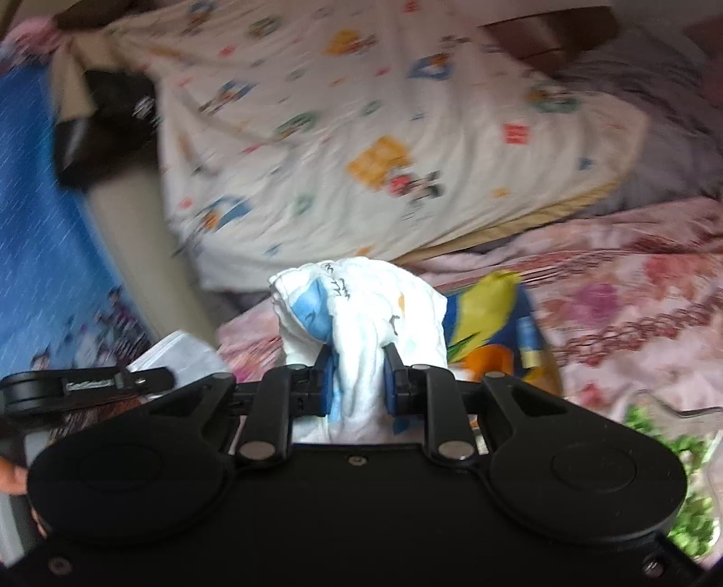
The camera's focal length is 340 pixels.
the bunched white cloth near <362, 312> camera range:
13.0 cm
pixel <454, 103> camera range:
57.0 cm
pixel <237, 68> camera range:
92.9 cm
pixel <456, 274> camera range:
57.5 cm
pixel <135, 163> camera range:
104.1 cm
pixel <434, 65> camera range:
64.2 cm
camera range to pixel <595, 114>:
43.5 cm
